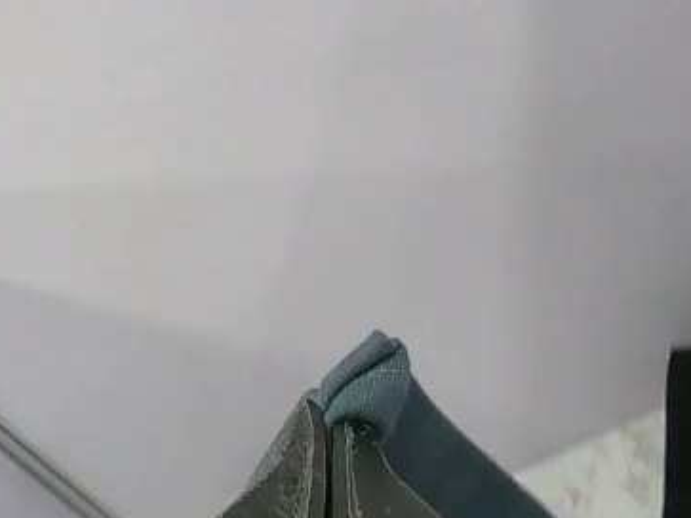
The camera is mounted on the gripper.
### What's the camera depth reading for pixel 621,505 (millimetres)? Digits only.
837

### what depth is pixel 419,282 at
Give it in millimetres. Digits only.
893

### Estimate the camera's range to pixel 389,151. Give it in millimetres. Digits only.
816

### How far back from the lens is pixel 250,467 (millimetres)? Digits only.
1088

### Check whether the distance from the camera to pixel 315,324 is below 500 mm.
no

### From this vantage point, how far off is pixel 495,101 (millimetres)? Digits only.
775

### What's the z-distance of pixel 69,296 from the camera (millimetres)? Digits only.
972

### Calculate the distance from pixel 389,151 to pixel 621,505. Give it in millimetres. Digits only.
484

